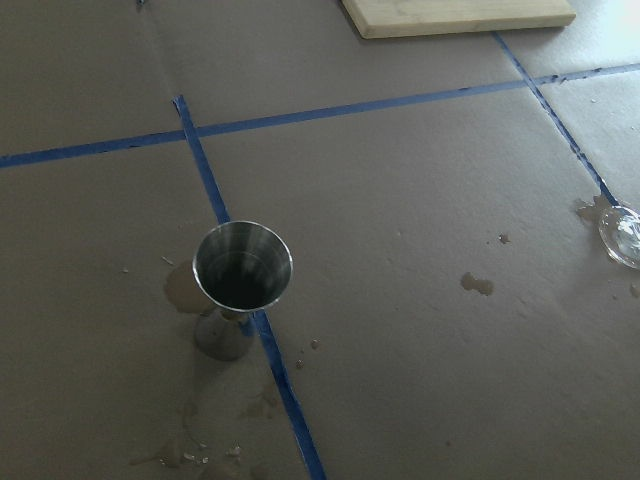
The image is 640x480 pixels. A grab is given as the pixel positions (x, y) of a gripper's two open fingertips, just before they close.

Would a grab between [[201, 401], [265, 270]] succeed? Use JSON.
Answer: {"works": false, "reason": "finger_hits_object"}

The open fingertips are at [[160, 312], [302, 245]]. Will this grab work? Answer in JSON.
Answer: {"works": true}

